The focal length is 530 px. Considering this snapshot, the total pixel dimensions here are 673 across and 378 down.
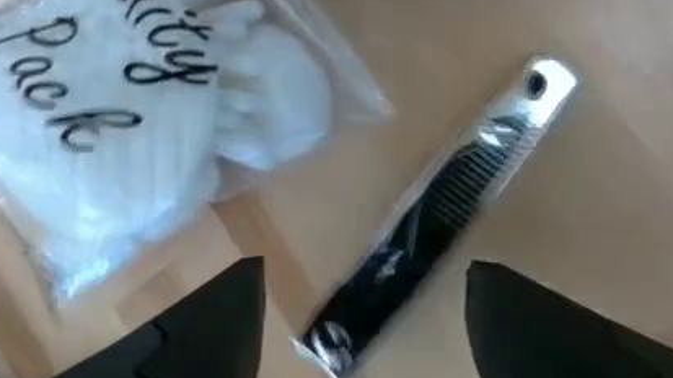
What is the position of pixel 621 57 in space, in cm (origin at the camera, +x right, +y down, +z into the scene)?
(5.6, -2.6, 10.7)

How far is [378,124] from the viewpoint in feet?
0.398

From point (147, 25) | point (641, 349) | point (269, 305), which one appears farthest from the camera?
point (269, 305)

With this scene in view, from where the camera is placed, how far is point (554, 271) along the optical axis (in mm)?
113

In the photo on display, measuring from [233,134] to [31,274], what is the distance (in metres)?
0.089

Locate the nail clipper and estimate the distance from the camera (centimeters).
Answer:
[437, 219], 11.8 centimeters

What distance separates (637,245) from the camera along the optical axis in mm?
108

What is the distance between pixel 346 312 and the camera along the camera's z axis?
12.5 centimetres

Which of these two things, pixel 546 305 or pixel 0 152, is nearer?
pixel 546 305

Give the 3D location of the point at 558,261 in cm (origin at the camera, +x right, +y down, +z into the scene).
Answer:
(4.6, 1.5, 11.3)

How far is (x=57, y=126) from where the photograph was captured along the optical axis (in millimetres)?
110

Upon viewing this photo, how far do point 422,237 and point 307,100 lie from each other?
3.9cm

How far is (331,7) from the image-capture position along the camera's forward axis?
0.399ft

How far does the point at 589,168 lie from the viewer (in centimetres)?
10.9

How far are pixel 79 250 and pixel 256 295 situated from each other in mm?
53

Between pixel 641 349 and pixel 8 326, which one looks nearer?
pixel 641 349

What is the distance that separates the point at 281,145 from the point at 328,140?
0.55 inches

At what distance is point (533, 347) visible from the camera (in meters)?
0.080
